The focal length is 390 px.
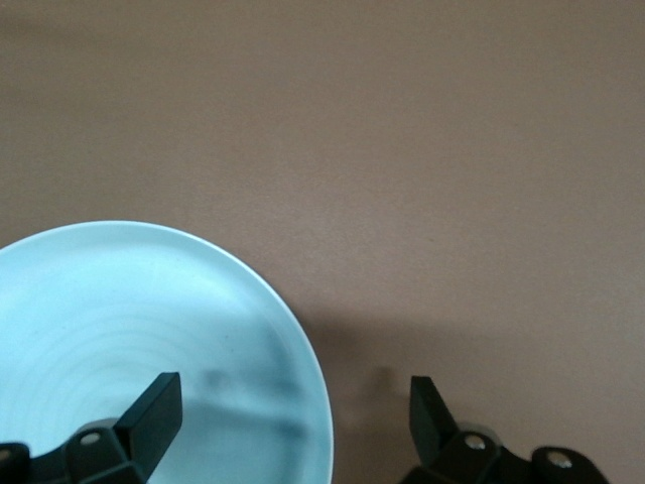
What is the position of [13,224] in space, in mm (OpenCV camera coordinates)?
(-149, -9, 184)

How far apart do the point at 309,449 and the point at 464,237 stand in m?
0.12

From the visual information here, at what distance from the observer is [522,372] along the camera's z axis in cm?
18.2

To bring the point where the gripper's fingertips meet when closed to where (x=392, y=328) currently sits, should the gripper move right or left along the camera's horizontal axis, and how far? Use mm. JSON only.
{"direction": "right", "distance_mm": 42}

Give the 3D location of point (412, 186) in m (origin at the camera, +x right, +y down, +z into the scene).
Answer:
(0.043, -0.028, 0.191)

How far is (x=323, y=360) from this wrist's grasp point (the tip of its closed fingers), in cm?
2.1

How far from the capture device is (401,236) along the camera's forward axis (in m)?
0.19

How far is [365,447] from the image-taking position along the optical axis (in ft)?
0.58

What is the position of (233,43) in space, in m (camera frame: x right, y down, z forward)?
(-0.047, -0.102, 0.197)

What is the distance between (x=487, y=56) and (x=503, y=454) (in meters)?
0.18

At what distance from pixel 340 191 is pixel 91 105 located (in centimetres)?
13.1

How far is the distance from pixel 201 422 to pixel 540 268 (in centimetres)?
17.5

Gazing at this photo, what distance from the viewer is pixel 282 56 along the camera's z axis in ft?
0.65

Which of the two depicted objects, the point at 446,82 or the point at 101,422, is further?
the point at 446,82

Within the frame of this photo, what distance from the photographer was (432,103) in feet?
0.65

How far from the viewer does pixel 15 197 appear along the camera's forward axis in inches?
7.32

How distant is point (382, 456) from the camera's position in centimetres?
17.7

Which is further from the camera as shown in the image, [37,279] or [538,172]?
[538,172]

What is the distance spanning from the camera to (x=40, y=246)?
16.8cm

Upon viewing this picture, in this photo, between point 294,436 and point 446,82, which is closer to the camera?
point 294,436

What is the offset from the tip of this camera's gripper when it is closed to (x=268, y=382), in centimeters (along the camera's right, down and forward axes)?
(-1.5, 0.3, 1.2)

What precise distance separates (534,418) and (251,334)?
0.14m

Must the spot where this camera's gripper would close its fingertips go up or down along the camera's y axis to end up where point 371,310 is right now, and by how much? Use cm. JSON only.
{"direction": "up", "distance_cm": 2.8}

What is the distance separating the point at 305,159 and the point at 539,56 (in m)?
0.13

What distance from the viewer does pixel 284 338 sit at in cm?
17.6
